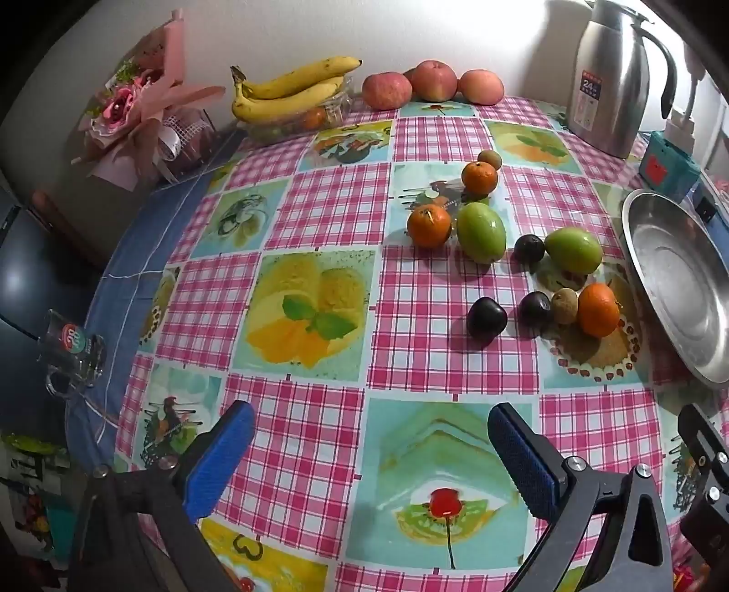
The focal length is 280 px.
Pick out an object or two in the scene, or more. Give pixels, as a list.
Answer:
- clear bowl (289, 129)
- bouquet (136, 109)

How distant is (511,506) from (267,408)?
188 millimetres

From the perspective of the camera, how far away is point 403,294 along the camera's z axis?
216 mm

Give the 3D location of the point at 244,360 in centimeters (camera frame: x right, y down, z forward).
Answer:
(-10.6, 3.4, 21.8)

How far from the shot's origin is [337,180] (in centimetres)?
28.9

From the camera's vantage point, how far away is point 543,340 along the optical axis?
17.8cm

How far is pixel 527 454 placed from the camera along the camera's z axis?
69 mm

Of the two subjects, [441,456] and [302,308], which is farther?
[302,308]

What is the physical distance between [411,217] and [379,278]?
5.6 centimetres

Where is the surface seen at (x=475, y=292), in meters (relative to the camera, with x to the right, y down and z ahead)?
(0.082, -0.022, 0.204)

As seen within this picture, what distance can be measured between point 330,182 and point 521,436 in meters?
0.305

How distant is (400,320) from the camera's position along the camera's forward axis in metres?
0.207

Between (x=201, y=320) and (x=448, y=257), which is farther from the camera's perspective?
(x=201, y=320)

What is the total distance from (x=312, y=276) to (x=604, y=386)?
25.9cm

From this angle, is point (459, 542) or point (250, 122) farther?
point (250, 122)

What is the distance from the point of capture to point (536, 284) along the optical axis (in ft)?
0.644

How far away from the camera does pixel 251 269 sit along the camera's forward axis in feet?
0.846

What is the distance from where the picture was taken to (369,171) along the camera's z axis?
0.932 feet
